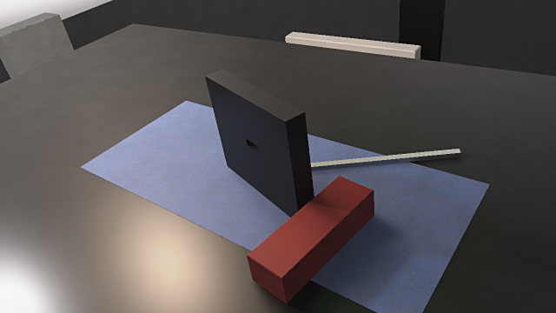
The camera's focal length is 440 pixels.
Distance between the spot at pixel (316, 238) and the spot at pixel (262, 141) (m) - 0.119 m
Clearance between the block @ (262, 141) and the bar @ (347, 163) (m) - 0.010 m
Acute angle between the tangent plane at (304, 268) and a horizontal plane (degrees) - 90 deg
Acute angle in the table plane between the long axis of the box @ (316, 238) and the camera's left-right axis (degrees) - 47 deg
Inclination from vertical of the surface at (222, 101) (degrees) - 0 deg
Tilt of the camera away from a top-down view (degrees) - 55 deg
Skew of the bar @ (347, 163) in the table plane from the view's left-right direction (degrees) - 1 deg
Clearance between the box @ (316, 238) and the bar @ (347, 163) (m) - 0.060 m
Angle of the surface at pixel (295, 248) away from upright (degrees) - 90 deg
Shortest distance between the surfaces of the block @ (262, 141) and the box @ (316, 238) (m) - 0.008 m
